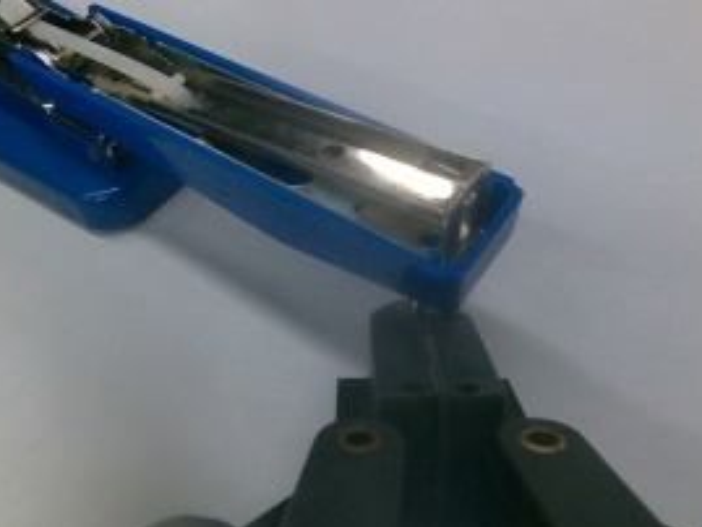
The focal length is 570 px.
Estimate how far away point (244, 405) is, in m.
0.11
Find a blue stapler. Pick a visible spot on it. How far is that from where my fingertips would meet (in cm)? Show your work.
Where the fingertips would meet: at (409, 345), depth ≈ 11.2 cm
Blue stapler: at (139, 116), depth ≈ 11.3 cm
Ahead = object depth - fingertip depth = 11.3 - 11.2 = 0.1 cm
Right of the fingertips ≈ -5.4 cm
Down from the fingertips ≈ -4.6 cm
Total distance = √(ahead² + right² + down²) = √(0.1² + (-5.4)² + (-4.6)²) = 7.1 cm
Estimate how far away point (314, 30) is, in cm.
18.1
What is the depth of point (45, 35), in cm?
12.8
